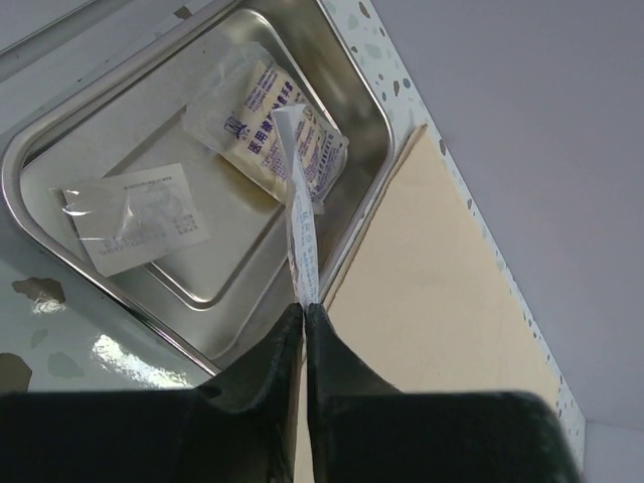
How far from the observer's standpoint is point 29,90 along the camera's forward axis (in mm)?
187

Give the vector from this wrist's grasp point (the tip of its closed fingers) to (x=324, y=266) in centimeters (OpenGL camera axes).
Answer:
(0.6, 1.0, -11.2)

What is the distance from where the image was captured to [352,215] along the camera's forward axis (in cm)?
28.1

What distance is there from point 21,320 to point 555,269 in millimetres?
635

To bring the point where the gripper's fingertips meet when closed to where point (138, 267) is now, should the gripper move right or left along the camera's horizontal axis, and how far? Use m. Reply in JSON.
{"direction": "left", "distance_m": 0.093}

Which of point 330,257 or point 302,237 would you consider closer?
point 302,237

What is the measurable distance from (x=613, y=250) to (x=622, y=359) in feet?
0.985

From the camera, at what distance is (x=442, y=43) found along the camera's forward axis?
0.408 meters

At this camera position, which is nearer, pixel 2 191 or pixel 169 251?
pixel 2 191

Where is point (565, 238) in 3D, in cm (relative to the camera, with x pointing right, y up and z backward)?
(32.7, 0.8, -53.8)

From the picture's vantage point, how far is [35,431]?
0.104ft

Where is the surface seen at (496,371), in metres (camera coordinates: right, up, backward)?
(0.232, -0.175, -0.538)

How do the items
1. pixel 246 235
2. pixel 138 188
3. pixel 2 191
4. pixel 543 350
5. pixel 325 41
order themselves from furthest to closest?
1. pixel 543 350
2. pixel 325 41
3. pixel 246 235
4. pixel 138 188
5. pixel 2 191

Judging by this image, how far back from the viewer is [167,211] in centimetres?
22.3

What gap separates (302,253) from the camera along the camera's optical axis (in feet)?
0.458

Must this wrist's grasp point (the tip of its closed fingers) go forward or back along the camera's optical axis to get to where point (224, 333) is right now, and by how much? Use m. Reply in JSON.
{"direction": "forward", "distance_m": 0.093}

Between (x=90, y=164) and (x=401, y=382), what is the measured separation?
30.8cm

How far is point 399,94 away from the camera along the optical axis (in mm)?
428

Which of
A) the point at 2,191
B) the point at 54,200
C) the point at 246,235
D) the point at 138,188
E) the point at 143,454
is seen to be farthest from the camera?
the point at 246,235

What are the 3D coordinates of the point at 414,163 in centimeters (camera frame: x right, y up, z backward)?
(9.3, 8.8, -42.5)

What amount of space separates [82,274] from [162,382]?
0.087 m

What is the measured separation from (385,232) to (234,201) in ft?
0.540

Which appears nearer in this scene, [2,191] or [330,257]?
[2,191]

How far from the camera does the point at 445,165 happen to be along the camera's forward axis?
0.493 metres

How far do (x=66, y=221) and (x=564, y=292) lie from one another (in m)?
0.668

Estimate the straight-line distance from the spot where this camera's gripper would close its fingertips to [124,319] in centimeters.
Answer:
11.1

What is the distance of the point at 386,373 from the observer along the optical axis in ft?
1.158
